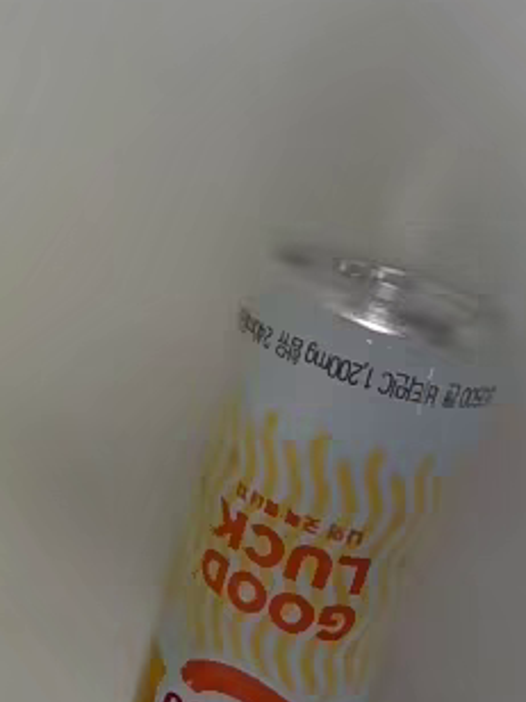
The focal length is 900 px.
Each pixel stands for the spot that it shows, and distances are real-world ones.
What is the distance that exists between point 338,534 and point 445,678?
0.070 meters

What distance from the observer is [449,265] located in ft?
0.632

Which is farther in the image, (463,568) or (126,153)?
(126,153)

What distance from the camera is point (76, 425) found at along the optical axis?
0.797 ft

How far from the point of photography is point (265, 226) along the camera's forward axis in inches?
8.30

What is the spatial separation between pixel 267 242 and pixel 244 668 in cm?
9.7

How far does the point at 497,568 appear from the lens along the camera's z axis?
0.195 metres

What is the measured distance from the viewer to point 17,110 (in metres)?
0.239

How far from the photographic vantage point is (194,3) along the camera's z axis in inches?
8.37

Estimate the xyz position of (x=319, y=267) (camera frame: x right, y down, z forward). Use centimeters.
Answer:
(1.3, -1.8, 20.6)

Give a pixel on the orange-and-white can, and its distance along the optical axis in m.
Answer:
[303, 564], 0.158 m

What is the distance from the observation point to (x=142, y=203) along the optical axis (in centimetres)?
22.5

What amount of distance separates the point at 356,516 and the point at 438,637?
65 millimetres

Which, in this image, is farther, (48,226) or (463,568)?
(48,226)

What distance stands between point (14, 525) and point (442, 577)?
0.128 m

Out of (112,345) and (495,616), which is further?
(112,345)

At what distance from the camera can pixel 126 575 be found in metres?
0.241

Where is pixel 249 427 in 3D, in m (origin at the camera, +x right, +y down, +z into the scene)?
(-0.003, 0.014, 0.161)
